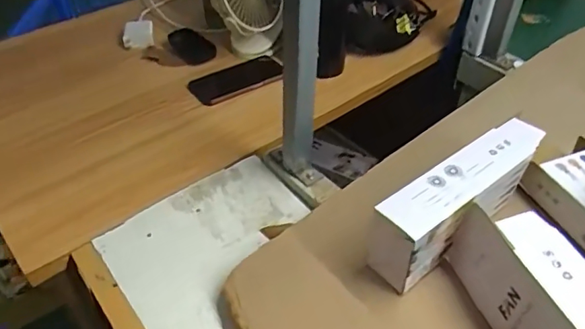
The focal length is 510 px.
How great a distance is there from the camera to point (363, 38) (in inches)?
36.52

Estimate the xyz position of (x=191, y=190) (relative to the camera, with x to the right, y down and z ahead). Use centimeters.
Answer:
(-13.6, 3.4, 68.1)

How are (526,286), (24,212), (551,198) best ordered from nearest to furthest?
(526,286), (551,198), (24,212)

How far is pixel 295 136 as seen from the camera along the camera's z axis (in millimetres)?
632

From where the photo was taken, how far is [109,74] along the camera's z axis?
2.942 feet

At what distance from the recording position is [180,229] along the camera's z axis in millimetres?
624

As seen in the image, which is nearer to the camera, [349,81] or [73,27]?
[349,81]

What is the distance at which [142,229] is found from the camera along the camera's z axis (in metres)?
0.629

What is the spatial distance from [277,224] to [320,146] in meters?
0.710

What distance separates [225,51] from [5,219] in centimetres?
45.0

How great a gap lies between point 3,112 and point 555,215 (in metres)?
0.835

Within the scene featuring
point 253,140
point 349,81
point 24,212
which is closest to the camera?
point 24,212

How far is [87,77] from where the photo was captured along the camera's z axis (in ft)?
2.999

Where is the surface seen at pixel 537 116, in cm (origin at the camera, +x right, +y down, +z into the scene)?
(36.4, -7.2, 76.4)

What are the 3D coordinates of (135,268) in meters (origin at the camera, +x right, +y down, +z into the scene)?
(-0.187, 0.123, 0.601)

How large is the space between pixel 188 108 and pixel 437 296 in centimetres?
46.5

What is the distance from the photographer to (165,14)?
3.555 feet

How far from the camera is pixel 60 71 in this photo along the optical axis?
0.953 m

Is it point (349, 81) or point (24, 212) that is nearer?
point (24, 212)

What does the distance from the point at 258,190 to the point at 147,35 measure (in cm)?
46.6

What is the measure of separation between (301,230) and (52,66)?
668 mm

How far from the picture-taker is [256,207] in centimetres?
64.9

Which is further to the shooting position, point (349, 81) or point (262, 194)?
point (349, 81)
